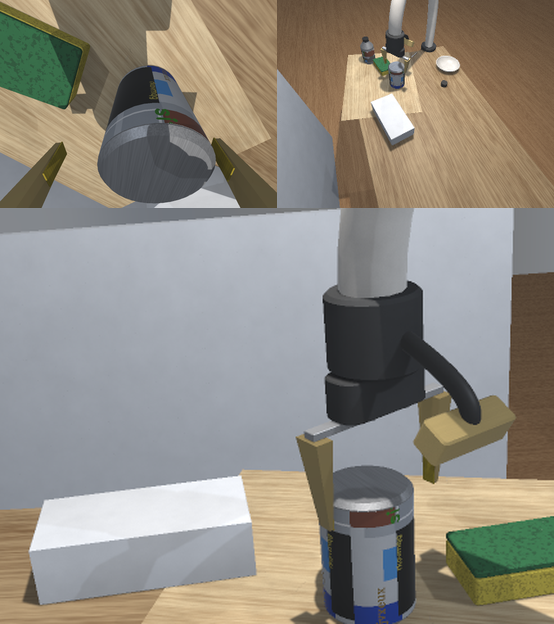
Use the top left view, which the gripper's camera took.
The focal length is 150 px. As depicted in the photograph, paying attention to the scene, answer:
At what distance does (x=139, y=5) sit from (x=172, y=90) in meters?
0.088

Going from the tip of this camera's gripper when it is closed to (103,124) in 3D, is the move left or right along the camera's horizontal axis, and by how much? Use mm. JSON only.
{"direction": "left", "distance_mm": 49}

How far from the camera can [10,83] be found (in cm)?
14.5

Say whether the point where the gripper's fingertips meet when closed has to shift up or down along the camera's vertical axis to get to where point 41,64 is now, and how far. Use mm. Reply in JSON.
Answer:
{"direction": "up", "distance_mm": 65}

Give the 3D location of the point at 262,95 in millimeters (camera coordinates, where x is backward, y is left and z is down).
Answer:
(-187, -155, -11)

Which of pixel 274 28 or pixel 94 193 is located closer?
pixel 274 28

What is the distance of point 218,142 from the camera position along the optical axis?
0.320 feet

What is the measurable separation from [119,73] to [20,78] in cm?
9.7

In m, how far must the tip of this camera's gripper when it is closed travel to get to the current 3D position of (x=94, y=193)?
0.263

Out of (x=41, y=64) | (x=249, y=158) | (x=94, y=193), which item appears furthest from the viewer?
(x=94, y=193)

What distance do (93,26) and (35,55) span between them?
60mm

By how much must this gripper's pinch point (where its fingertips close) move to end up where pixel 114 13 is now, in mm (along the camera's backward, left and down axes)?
(-36, 23, -116)

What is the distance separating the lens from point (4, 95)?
18.8cm

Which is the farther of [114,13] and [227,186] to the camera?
[227,186]

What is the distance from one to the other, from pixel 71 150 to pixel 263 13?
29.5cm

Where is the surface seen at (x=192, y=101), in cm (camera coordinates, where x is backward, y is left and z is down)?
(-19.1, -7.0, -0.4)

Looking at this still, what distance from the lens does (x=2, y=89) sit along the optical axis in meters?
0.183

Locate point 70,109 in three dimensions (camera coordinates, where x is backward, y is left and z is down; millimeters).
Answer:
(-198, 91, 7)

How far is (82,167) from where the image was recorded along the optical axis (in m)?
0.260

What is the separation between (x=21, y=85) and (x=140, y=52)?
12.3 centimetres

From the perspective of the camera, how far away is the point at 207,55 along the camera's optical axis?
16.2 centimetres

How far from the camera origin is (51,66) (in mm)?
136

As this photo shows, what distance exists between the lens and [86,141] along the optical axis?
22.8 centimetres

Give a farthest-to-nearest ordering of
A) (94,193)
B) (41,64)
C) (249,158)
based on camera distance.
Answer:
(94,193) > (249,158) > (41,64)

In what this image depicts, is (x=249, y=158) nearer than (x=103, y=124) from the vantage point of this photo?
No

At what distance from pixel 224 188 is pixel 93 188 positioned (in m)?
0.232

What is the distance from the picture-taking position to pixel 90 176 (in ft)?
0.897
